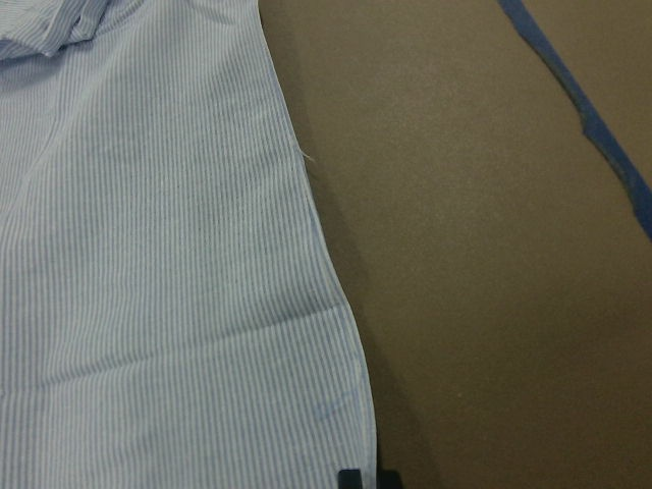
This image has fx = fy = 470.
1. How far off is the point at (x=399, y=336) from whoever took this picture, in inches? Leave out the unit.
6.9
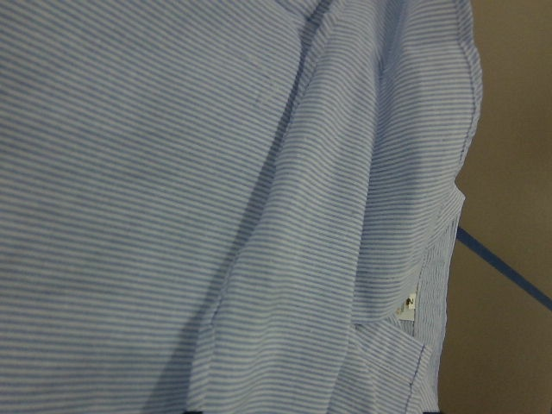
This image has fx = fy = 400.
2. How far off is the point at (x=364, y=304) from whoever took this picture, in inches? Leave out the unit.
8.3
